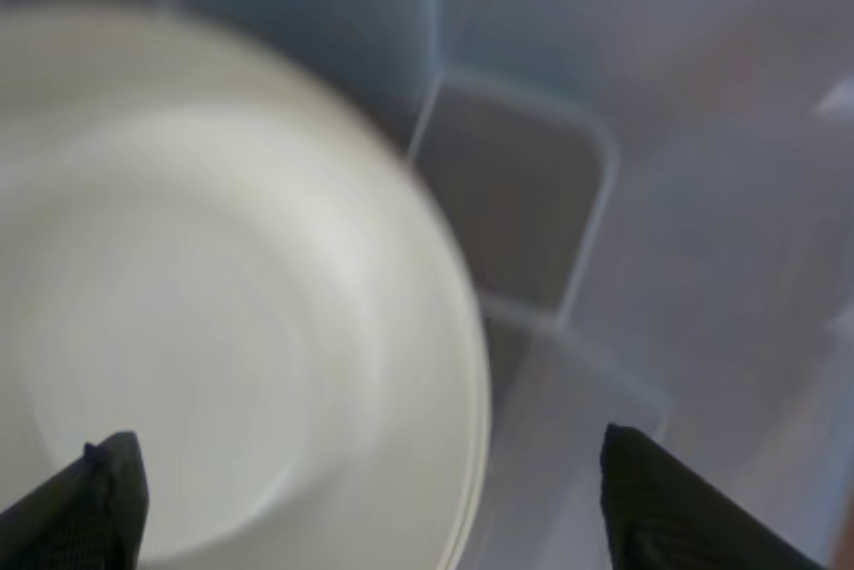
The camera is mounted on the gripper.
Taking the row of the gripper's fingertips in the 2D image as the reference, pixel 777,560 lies below it.
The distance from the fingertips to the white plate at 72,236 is 15.5cm.
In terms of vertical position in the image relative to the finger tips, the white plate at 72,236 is further up.
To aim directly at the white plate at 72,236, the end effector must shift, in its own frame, down.
